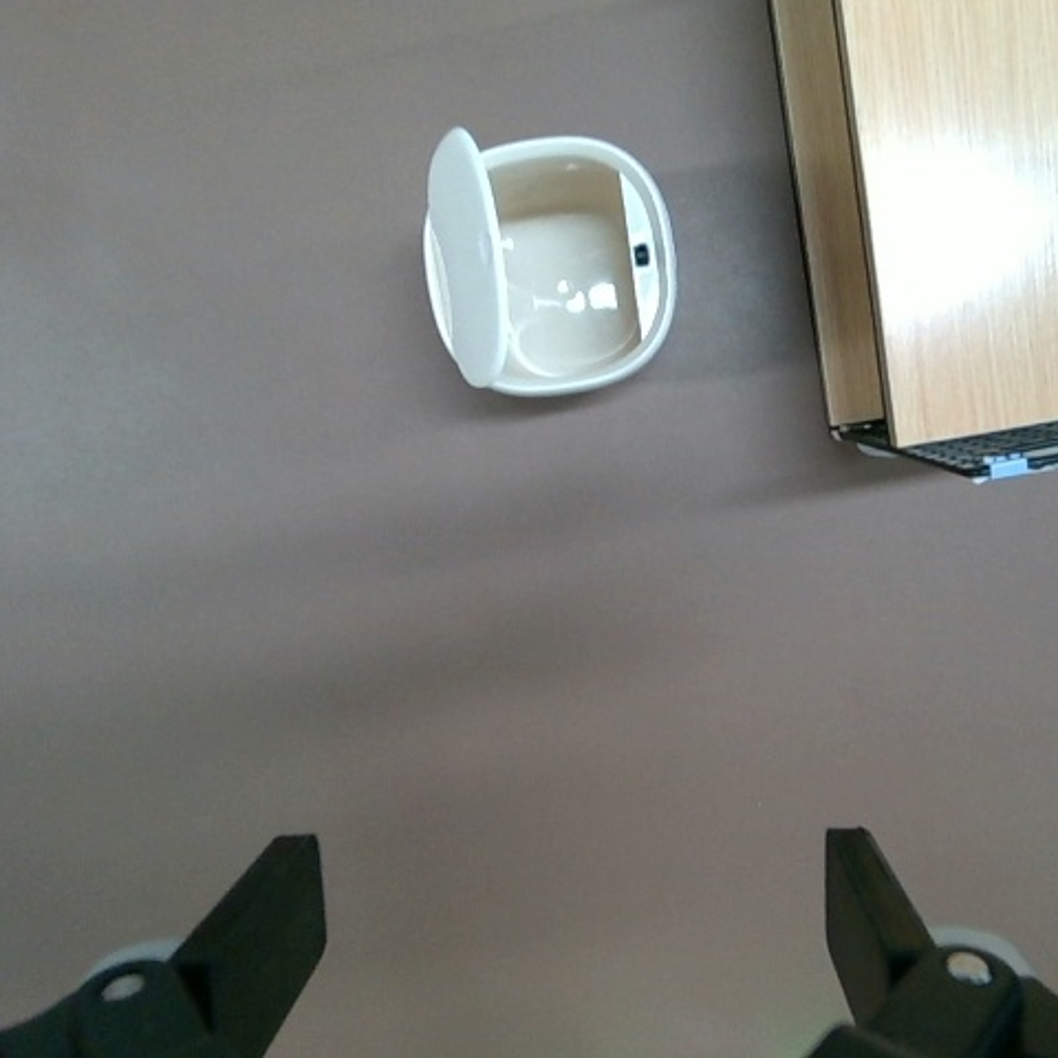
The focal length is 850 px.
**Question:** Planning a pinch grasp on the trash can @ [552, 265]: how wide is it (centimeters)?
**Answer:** 13.2 cm

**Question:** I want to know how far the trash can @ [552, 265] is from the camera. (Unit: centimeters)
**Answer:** 57.0 cm

